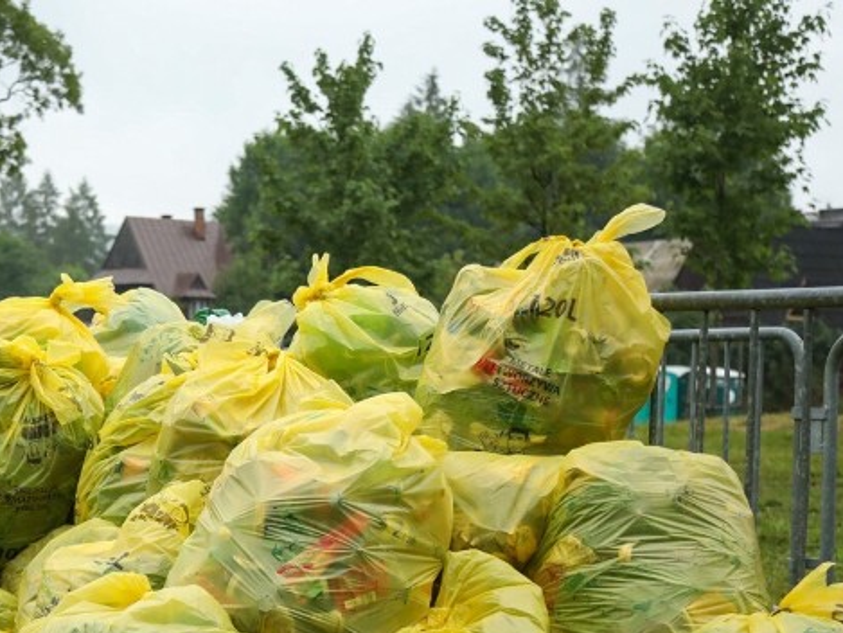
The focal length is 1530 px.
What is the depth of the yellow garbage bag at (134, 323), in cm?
587.1
